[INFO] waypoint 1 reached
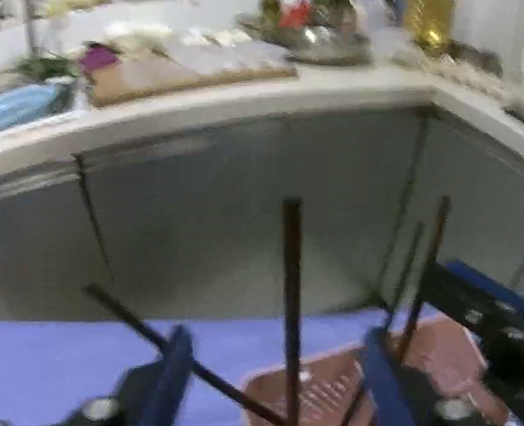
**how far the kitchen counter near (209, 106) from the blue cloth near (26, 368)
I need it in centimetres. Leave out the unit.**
46.6

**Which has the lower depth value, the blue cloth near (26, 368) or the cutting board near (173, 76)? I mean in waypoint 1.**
blue cloth

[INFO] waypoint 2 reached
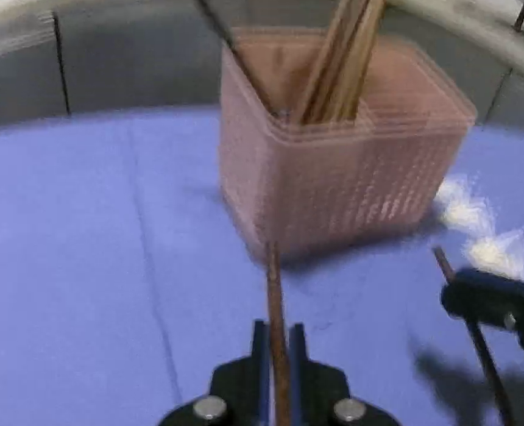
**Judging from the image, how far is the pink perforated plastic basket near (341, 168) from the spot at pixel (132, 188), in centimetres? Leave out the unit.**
16.9

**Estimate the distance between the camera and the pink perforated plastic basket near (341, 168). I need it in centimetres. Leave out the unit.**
20.3

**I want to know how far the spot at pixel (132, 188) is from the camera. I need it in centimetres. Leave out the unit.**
28.8

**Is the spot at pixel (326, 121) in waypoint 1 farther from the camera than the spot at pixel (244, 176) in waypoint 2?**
Yes.

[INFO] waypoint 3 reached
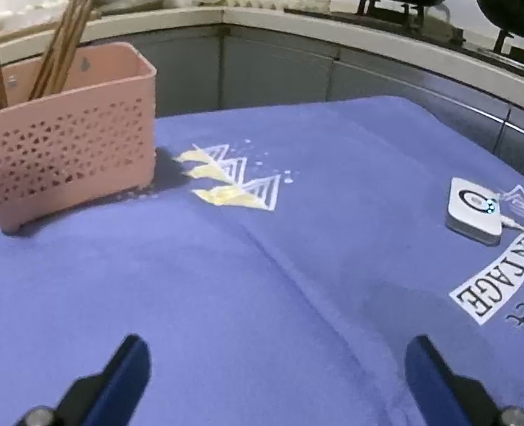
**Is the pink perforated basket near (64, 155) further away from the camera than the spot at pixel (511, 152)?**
No.

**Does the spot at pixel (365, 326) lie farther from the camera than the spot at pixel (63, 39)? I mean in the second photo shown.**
No.

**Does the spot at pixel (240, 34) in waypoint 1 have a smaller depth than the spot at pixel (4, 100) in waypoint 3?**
No.

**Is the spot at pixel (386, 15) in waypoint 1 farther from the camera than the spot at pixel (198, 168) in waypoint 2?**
Yes.

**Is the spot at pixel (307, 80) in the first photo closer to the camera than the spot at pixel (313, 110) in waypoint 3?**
No.

